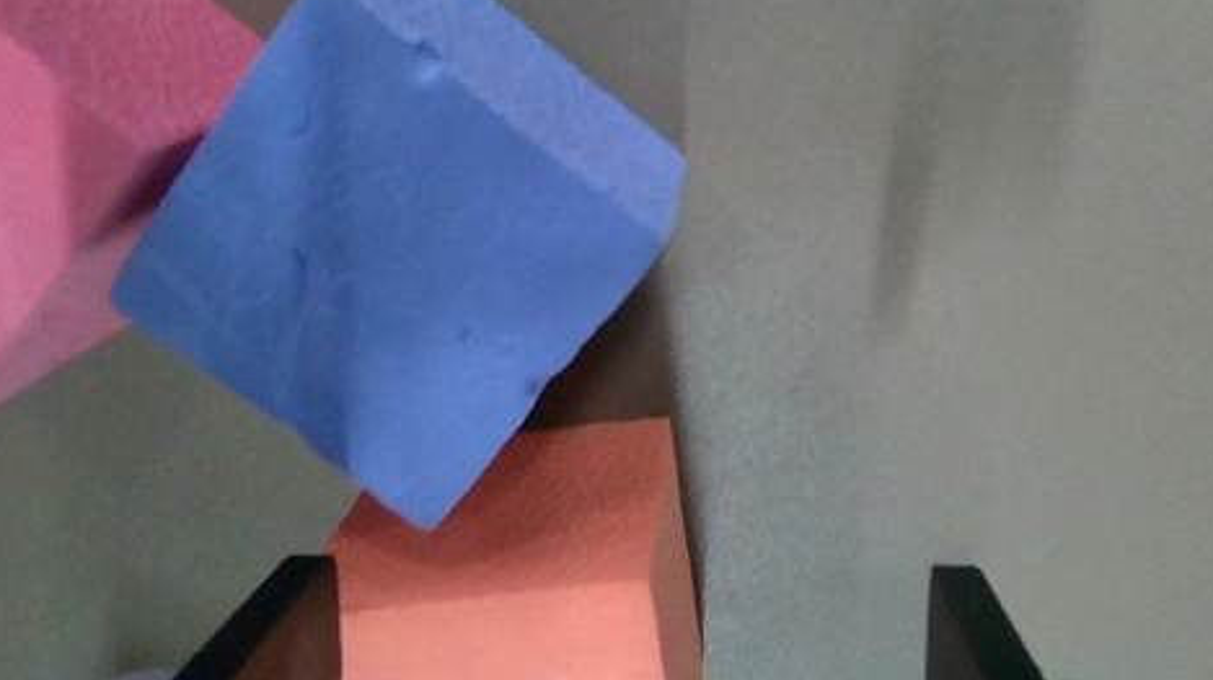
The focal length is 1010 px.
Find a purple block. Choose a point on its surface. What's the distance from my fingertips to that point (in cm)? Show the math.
Where the fingertips would meet: pixel (635, 617), depth ≈ 16.4 cm
Purple block: pixel (394, 241), depth ≈ 13.9 cm
Ahead = object depth − fingertip depth = 13.9 − 16.4 = -2.5 cm
Right of the fingertips ≈ -3.2 cm
Down from the fingertips ≈ -6.2 cm
Total distance = √(ahead² + right² + down²) = √((-2.5)² + (-3.2)² + (-6.2)²) = 7.4 cm
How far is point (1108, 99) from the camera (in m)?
0.190
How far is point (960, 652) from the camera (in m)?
0.132
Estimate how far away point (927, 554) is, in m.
0.216
